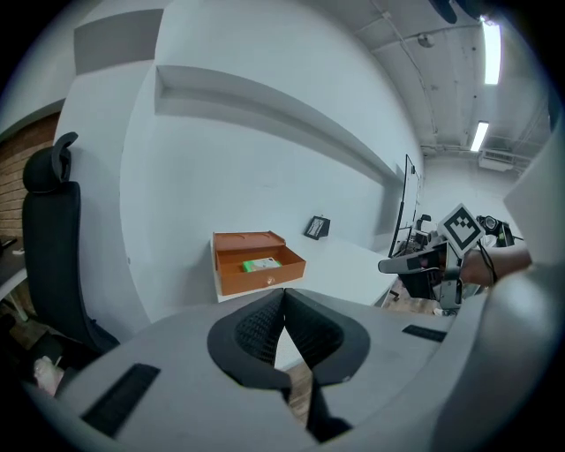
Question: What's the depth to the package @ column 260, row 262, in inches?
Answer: 18.0 in

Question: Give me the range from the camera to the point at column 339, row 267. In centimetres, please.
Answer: 54.1 cm

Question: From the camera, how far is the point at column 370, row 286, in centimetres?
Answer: 41.0 cm

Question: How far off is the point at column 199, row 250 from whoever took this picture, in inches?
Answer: 26.0 in

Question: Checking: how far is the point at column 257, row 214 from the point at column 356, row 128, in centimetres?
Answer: 104.6 cm

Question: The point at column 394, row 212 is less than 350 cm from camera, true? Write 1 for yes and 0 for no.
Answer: 1

